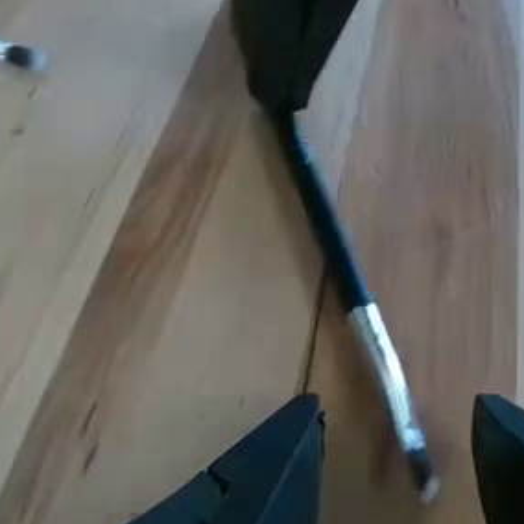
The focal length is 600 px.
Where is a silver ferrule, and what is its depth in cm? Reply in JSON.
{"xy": [364, 316], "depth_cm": 11.7}
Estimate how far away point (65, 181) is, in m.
0.121
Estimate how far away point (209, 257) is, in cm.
12.0
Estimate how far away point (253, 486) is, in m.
0.070
